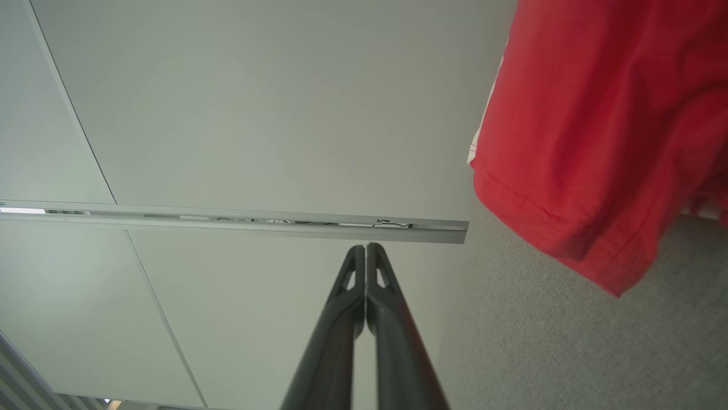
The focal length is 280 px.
viewer distance to the spot at pixel (435, 273):
33.0 inches
the spot at pixel (288, 56) depth:
23.3 inches
measured distance the spot at pixel (435, 273) to the spot at pixel (544, 91):
29.4 inches
camera-to-spot at pixel (544, 91) distance:
5.2 inches
direct distance the spot at pixel (48, 215)–the spot at pixel (330, 259):
35.0 inches
far object the spot at pixel (330, 259) vs the spot at pixel (596, 245):
the spot at pixel (330, 259)
the spot at pixel (596, 245) to the spot at pixel (626, 137) dist:
1.7 inches
